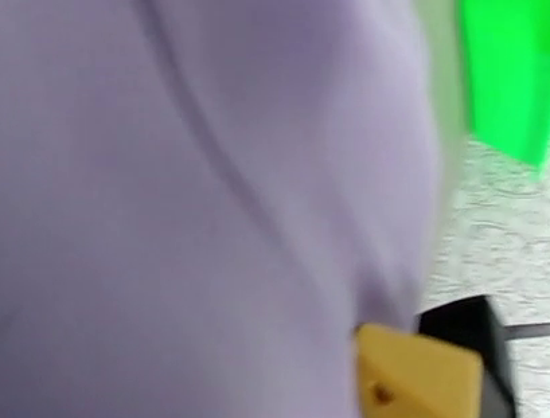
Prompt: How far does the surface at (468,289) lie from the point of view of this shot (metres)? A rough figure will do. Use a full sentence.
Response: The surface at (468,289) has a depth from the camera of 0.69 m.

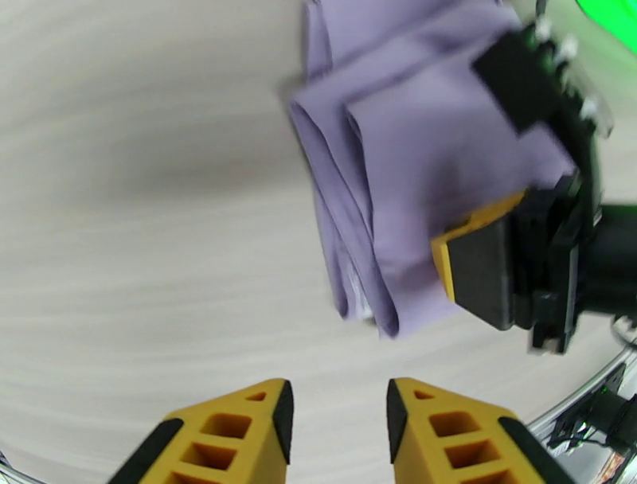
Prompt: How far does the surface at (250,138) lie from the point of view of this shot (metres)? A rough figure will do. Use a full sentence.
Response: The surface at (250,138) has a depth from the camera of 0.19 m.

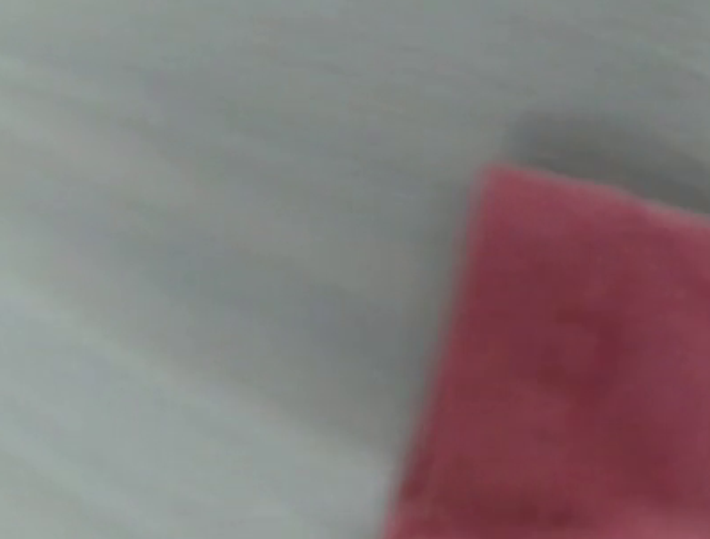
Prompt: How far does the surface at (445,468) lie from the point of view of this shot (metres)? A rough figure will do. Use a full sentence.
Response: The surface at (445,468) has a depth from the camera of 0.11 m.

